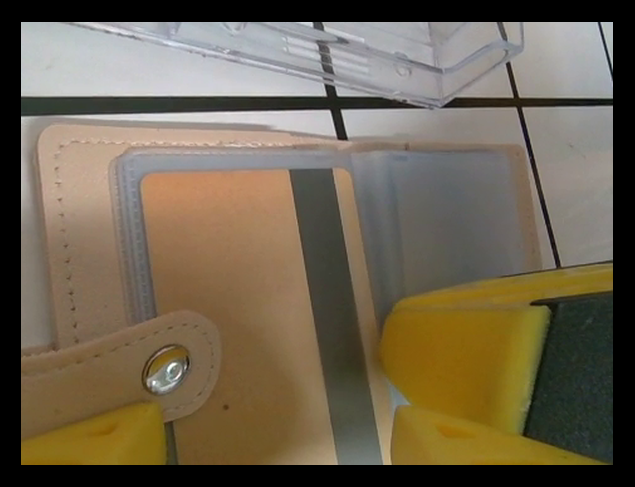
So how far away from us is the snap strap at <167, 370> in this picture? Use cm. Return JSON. {"value_cm": 9.5}
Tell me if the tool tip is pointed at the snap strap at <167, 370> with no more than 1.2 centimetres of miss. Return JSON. {"value": false}
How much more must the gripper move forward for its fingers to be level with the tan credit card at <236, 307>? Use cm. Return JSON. {"value_cm": 2.3}
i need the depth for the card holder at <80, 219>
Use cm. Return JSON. {"value_cm": 9.6}
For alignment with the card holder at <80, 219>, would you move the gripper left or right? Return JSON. {"value": "left"}
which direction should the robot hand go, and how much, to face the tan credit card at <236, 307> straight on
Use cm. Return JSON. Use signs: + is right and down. {"right_cm": -0.9, "down_cm": -1.2}
